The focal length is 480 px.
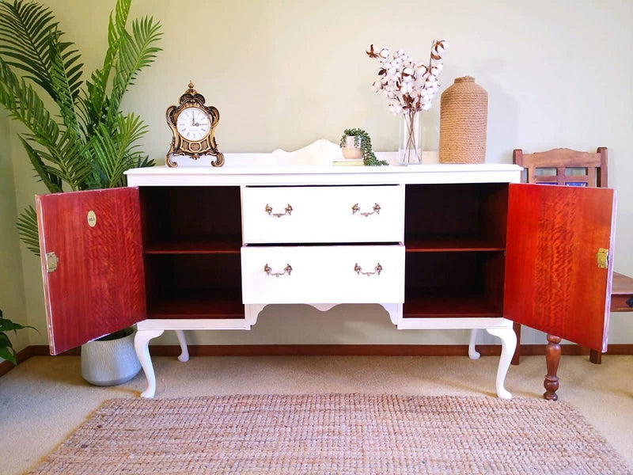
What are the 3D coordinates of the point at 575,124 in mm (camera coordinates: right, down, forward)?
(1154, -502, 2137)

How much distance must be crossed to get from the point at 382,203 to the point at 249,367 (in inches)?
40.0

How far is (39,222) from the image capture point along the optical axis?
142cm

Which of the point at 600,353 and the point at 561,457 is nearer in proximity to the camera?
the point at 561,457

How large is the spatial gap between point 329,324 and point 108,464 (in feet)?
3.62

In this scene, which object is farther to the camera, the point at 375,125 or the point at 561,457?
the point at 375,125

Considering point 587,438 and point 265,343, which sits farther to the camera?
point 265,343

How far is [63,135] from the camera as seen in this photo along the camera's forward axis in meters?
1.86

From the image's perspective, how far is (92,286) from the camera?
1.61 metres

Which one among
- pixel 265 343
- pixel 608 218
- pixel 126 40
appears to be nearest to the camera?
pixel 608 218

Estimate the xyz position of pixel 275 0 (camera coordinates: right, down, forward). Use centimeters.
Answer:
(-18, -103, 209)

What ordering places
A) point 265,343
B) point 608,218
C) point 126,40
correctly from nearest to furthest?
point 608,218
point 126,40
point 265,343

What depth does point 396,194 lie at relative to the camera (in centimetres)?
168

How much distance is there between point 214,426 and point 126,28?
1.71 meters

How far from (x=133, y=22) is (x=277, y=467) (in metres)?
1.82

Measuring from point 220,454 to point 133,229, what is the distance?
83cm

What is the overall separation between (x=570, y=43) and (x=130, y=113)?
6.46 ft

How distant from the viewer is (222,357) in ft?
7.50

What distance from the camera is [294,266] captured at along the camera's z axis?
66.7 inches

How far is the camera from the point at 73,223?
5.00 ft

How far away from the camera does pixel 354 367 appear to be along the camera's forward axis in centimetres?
216

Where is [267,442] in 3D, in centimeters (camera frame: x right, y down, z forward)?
(-16, 67, 158)

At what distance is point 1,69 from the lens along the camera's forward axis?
1.79 m
